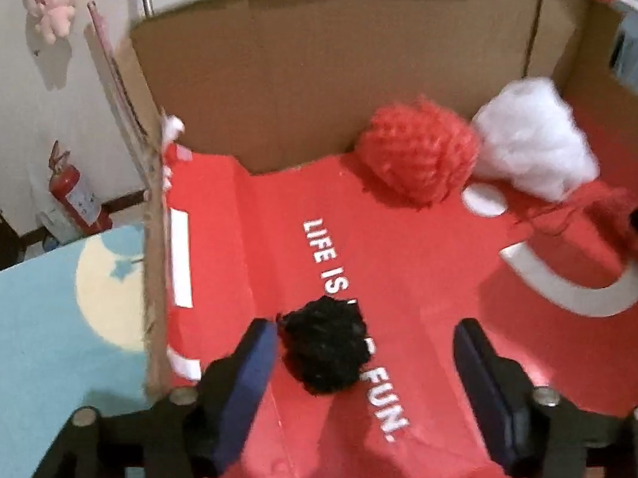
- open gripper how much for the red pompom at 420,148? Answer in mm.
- 74 millimeters.
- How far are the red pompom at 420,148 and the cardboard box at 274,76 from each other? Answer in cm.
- 10.0 centimeters.
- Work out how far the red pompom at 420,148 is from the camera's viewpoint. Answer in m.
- 0.213 meters.
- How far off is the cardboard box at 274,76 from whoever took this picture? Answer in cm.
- 20.6 centimeters.
